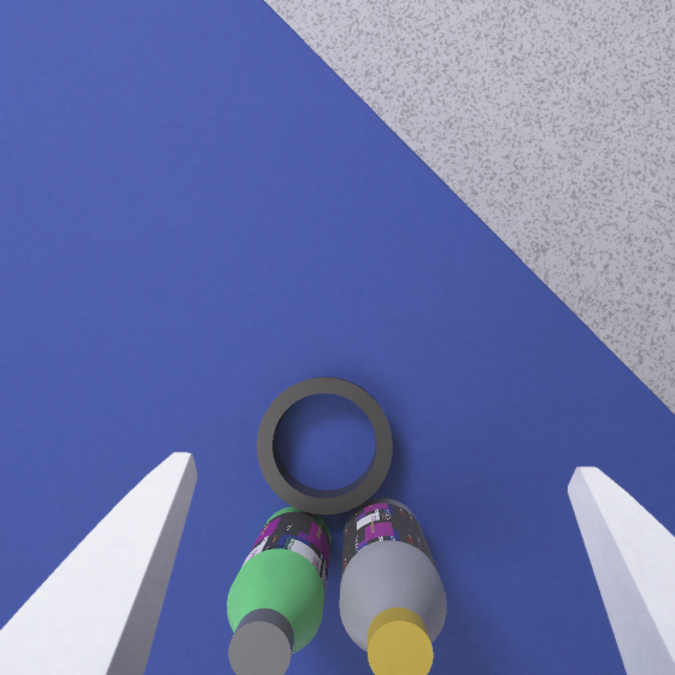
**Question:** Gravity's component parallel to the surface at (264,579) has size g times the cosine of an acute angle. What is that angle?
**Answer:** 26°

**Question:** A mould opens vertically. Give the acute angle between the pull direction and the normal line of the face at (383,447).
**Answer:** 0°

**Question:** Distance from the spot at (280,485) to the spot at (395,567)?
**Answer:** 4.8 in

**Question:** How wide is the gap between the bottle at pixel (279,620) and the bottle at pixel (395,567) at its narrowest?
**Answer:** 0.4 in

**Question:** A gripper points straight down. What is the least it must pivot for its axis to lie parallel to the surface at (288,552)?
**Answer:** 0°

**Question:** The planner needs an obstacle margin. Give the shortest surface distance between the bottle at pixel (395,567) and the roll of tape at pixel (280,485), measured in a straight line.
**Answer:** 0.2 in

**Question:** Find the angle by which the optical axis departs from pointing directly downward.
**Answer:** 3°

